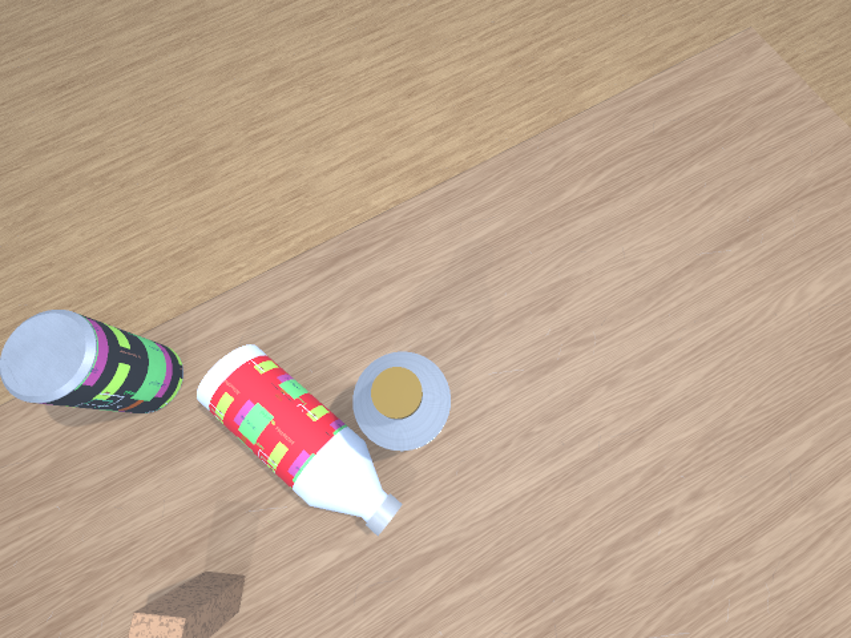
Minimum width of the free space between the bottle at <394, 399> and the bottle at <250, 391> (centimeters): 1.1
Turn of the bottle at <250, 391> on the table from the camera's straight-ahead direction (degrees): 48
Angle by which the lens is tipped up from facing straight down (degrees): 16
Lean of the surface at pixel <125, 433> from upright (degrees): 90
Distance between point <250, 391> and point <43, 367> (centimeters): 13.3
